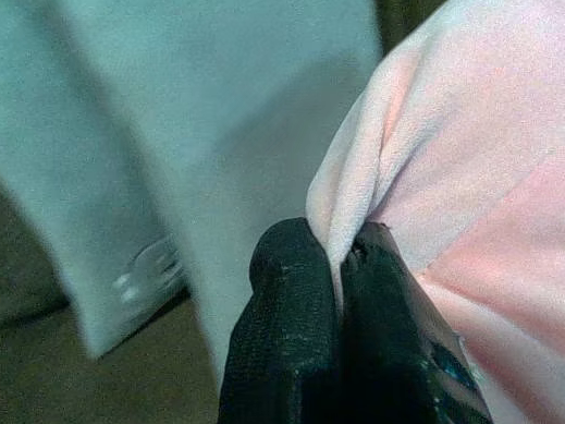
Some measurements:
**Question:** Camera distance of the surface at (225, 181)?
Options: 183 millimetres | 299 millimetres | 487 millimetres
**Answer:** 299 millimetres

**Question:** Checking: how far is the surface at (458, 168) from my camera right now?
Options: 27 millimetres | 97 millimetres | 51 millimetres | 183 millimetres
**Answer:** 97 millimetres

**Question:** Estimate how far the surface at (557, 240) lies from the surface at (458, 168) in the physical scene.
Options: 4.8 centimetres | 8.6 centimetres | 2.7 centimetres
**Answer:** 2.7 centimetres

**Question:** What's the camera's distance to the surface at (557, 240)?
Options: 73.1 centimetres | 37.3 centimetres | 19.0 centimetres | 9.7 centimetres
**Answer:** 9.7 centimetres

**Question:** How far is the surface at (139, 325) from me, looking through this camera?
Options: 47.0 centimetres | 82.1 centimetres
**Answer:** 47.0 centimetres

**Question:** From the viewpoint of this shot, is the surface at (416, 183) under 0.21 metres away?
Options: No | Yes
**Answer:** Yes

